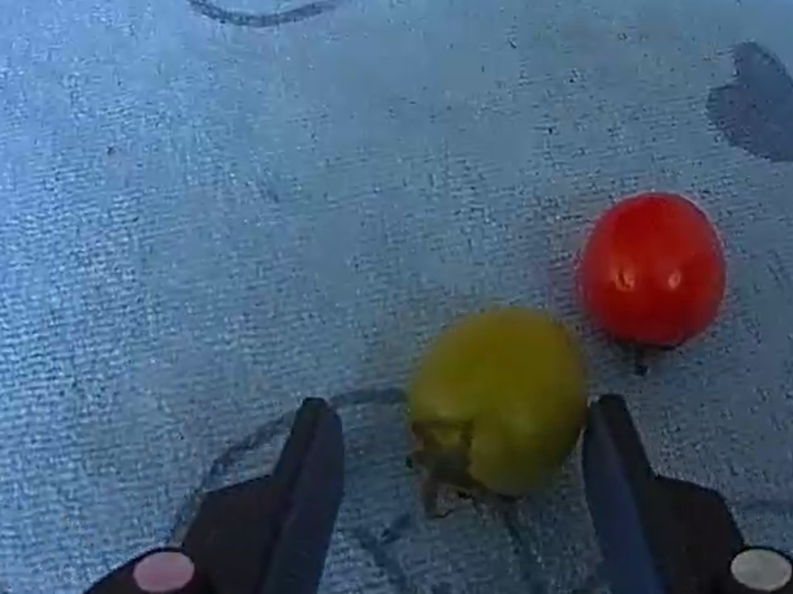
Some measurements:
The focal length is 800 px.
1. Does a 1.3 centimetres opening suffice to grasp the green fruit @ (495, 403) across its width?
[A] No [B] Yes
A
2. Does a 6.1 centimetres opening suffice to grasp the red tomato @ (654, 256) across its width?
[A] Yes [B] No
A
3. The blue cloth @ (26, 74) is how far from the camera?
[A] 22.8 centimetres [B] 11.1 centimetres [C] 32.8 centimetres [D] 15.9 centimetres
D
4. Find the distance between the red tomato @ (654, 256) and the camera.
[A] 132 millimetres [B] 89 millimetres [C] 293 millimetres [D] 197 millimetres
A
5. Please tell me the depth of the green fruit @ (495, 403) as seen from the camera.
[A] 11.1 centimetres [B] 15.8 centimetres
A
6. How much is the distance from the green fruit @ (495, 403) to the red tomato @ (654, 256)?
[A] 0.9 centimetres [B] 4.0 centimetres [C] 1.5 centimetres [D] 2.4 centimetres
B
